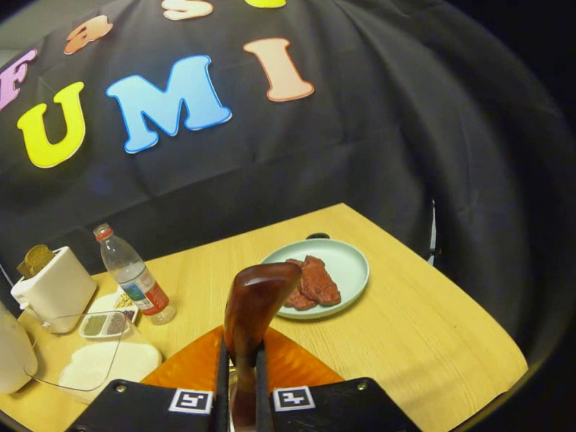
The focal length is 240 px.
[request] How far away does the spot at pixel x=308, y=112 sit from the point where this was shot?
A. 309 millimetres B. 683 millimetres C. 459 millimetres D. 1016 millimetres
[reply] B. 683 millimetres
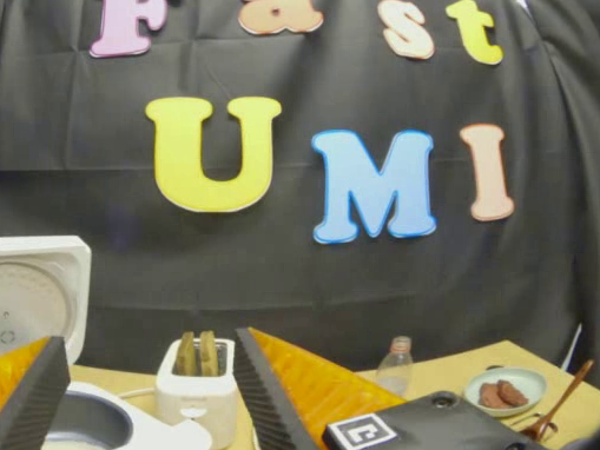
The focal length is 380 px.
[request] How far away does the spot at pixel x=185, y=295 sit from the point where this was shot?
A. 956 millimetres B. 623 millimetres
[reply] A. 956 millimetres
